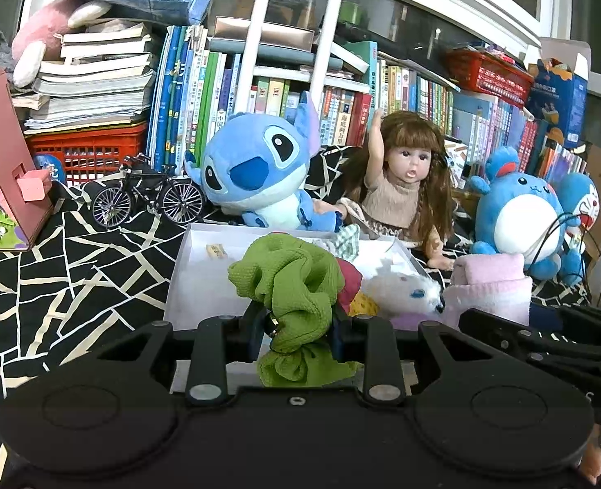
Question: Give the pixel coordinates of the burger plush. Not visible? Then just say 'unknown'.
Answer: unknown

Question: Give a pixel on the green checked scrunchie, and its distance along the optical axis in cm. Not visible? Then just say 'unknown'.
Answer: (348,238), 34.5 cm

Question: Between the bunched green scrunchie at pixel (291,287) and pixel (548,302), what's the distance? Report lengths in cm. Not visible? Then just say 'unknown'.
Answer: Approximately 54.6 cm

